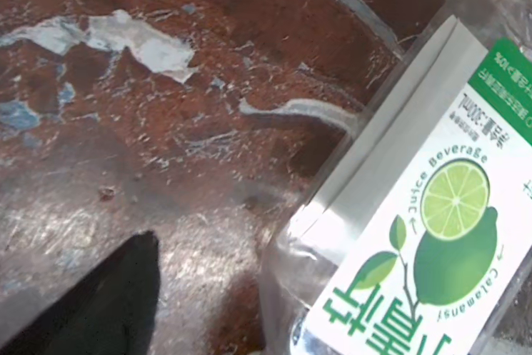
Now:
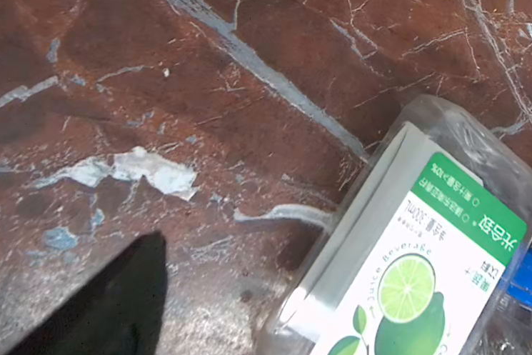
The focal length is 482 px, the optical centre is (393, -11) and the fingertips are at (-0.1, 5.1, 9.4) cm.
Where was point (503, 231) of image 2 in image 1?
out of view
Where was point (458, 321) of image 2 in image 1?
[512, 243]
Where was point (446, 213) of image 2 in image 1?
[508, 114]
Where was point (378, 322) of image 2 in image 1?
[420, 238]
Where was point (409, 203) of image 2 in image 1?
[465, 99]
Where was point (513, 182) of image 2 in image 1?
out of view
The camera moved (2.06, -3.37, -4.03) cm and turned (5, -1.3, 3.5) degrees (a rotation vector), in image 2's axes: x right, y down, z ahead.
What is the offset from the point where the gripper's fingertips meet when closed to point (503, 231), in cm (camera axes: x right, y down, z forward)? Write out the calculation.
Match in image 1: out of view, so can't triangulate
Estimated depth: about 19.1 cm
Right of the camera: about 4.4 cm
Down from the camera: about 9.0 cm
Offset = (right, down, depth) - fingertips = (4.4, 9.0, 19.1) - (-0.1, 5.1, 9.4) = (4.5, 3.9, 9.7) cm
Between the fingers? no
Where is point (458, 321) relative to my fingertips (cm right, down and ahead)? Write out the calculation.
Match in image 1: (512, 243)
Lens distortion: small
Without the rotation = (512, 243) rotated by (-5, 1.3, -3.5) degrees = (548, 293)
Parallax in x = 548 - 458 = 90 px
Pixels from centre = 548 - 393 = 155 px
Depth = (focal length * move right - pixels from centre * move ahead) / parallax = (482 * 2.06 - 155 * (-4.03)) / 90 = (992.92 - (-624.65)) / 90 = 1617.57 / 90 = 18.0 cm
Right of the camera: about 2.5 cm
Down from the camera: about 11.6 cm
Offset = (right, down, depth) - fingertips = (2.5, 11.6, 18.0) - (-0.1, 5.1, 9.4) = (2.6, 6.5, 8.6) cm
Between the fingers? no
